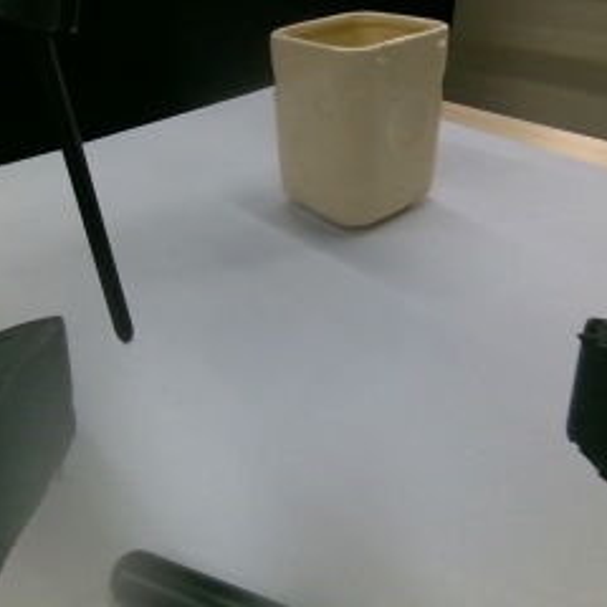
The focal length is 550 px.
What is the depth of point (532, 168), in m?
0.40
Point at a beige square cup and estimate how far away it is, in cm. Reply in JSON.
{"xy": [357, 59], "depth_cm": 27.9}
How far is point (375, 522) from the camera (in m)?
0.19
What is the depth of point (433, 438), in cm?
21.3
